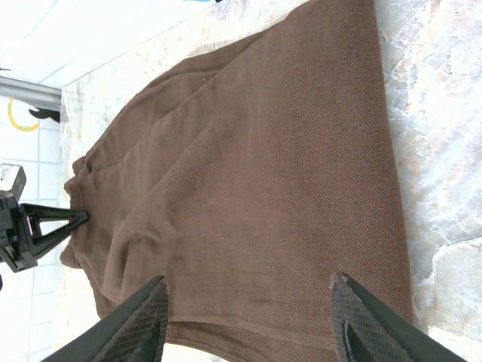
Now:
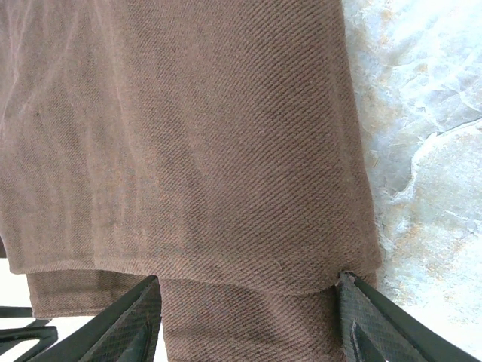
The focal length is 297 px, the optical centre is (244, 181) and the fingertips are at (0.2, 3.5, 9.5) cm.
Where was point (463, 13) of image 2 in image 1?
[456, 180]
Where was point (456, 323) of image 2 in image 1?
out of view
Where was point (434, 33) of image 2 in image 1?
[441, 187]
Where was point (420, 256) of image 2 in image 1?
[441, 325]
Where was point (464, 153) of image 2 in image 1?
[464, 259]
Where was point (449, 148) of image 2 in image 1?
[454, 254]
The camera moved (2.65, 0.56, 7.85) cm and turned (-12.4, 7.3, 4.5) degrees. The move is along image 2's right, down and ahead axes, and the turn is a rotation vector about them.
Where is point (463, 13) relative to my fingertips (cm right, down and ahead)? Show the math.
In image 1: (456, 180)
Lens distortion: small
Corrected for the turn = (456, 180) rotated by (12.4, -7.3, -4.5) degrees = (405, 103)
Parallax in y = 103 - 13 = 90 px
Pixels from centre = 103 - 181 = -78 px
Depth = (focal length × move down - pixels from centre × move ahead) / parallax = (297 × 0.56 - (-78) × 7.85) / 90 = (166.32 - (-612.3)) / 90 = 778.62 / 90 = 8.7 cm
Right of the camera ≈ 6.5 cm
Down from the camera ≈ -5.0 cm
From the fingertips = (right, down, depth) - fingertips = (6.5, -5.0, 8.7) - (0.2, 3.5, 9.5) = (6.3, -8.5, -0.8) cm
Between the fingers? no
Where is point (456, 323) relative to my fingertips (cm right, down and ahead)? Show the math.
In image 1: out of view, so can't triangulate
Estimated depth ≈ 10.2 cm
Right of the camera = (x - centre x) × depth / focal length = (456 - 244) × 10.2 / 297 = 7.3 cm
Down from the camera = (y - centre y) × depth / focal length = (323 - 181) × 10.2 / 297 = 4.9 cm
From the fingertips = (right, down, depth) - fingertips = (7.3, 4.9, 10.2) - (0.2, 3.5, 9.5) = (7.1, 1.4, 0.7) cm
Between the fingers? no
